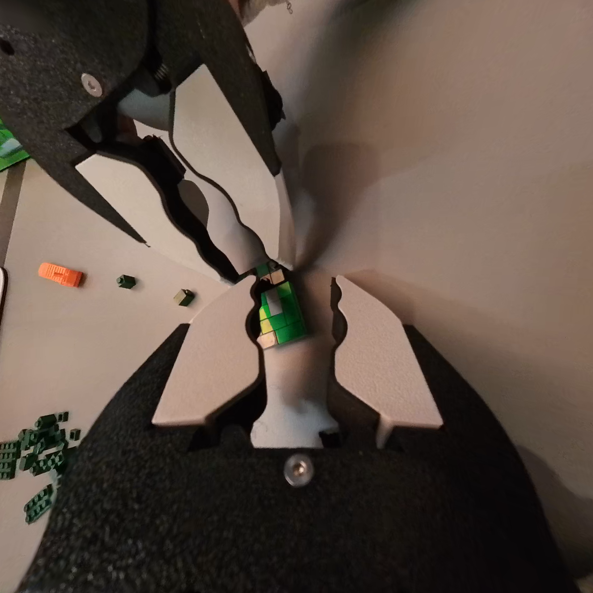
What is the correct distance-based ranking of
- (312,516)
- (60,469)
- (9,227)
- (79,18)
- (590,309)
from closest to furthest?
(312,516)
(79,18)
(590,309)
(60,469)
(9,227)

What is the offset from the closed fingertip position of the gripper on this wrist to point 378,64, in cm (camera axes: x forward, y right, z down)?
(1.9, 5.4, -14.3)

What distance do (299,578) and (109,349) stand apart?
234mm

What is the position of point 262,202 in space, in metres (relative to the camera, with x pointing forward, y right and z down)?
(0.111, -0.015, -0.042)

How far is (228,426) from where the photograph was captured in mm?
60

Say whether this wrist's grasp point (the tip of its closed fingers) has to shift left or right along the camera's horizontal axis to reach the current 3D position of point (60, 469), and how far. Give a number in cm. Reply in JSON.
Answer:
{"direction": "left", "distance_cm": 18.6}

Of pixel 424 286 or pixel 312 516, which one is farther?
pixel 424 286

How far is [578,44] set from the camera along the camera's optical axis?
12.3 centimetres

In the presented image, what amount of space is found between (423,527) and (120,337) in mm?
237

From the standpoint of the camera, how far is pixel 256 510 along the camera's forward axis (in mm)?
44

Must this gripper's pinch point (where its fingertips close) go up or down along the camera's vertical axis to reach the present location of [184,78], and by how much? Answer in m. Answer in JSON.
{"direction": "up", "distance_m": 0.063}

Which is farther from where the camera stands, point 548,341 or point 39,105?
point 548,341

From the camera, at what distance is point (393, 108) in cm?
15.4

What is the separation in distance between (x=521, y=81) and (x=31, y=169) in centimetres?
51.0

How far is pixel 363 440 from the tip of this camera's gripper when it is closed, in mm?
97

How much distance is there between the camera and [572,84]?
0.396 feet

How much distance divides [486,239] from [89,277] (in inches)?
12.40

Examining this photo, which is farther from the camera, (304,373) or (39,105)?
(304,373)

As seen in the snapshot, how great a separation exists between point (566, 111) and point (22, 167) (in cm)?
55.7

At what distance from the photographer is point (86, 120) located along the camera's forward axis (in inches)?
3.60

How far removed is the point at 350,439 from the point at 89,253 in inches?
11.69

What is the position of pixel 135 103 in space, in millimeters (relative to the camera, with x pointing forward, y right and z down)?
(103, -66, -80)

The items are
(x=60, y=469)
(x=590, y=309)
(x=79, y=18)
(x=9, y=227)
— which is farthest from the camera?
(x=9, y=227)

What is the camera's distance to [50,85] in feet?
0.270

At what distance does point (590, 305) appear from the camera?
0.343 feet

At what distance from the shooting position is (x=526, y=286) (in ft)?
0.374

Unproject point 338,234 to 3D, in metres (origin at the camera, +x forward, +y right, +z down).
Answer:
(0.153, 0.025, -0.038)
